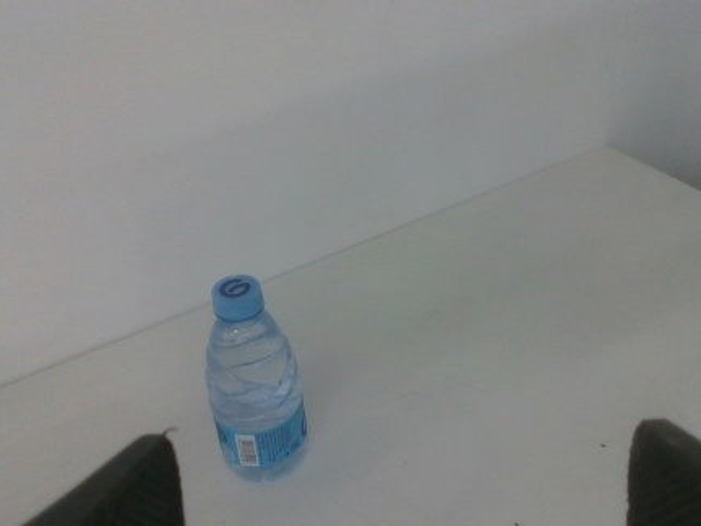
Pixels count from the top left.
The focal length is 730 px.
the bottle width across: 6.0 centimeters
the bottle camera distance: 48.2 centimeters
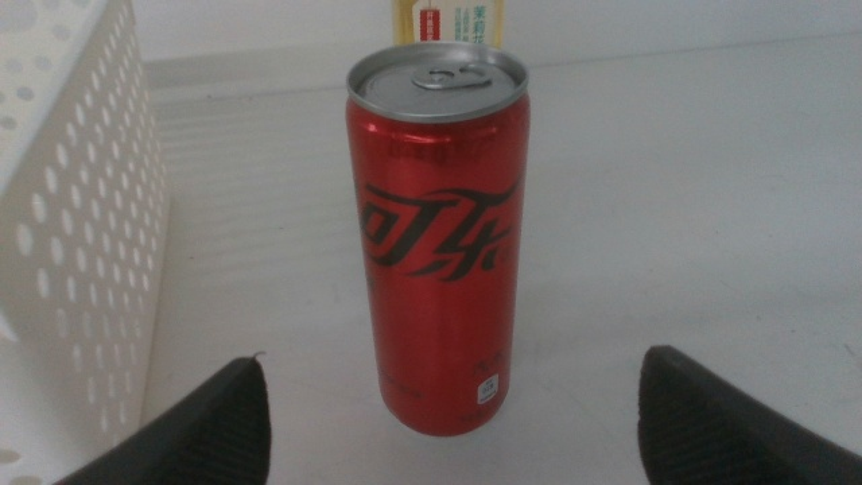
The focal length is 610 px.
the red can width across: 5.3 centimeters
the red can camera distance: 18.6 centimeters
